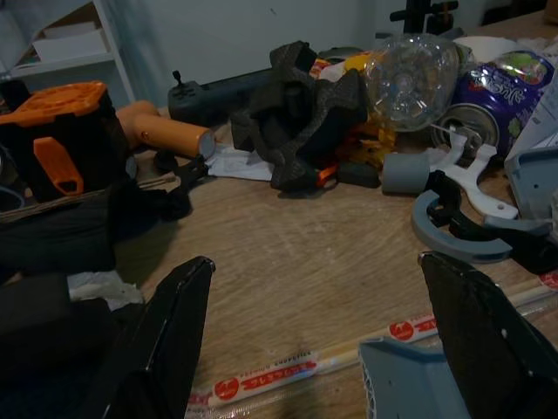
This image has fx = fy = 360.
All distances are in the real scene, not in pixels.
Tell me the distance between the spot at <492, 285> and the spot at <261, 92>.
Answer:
243 millimeters
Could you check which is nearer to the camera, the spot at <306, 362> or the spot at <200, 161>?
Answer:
the spot at <306, 362>
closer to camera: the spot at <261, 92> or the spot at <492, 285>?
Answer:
the spot at <492, 285>
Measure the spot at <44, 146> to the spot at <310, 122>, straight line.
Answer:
200 millimeters
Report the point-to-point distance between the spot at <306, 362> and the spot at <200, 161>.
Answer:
214 millimeters
